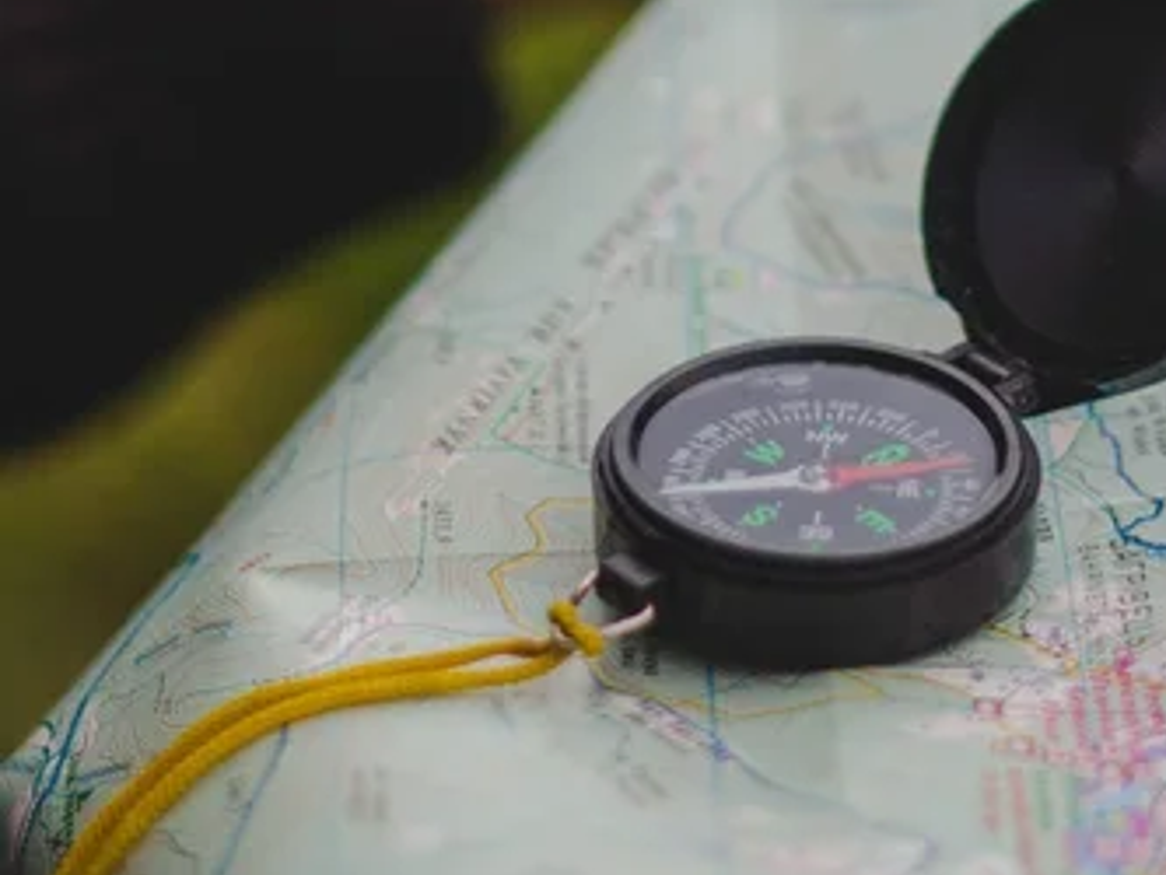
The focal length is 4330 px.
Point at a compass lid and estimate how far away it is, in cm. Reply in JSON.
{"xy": [1118, 180], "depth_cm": 46.5}
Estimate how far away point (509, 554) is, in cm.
44.6
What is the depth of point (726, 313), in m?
0.48
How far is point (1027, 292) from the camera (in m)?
0.47
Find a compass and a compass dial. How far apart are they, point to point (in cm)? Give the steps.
Compass: pixel (1045, 292), depth ≈ 46.4 cm
Compass dial: pixel (817, 460), depth ≈ 43.9 cm
Gap in the image plane ≈ 3.0 cm
Depth gap = 46.4 - 43.9 = 2.5 cm
Straight-line distance = √(gap in the image plane² + depth gap²) = √(3.0² + 2.5²) = 3.9 cm
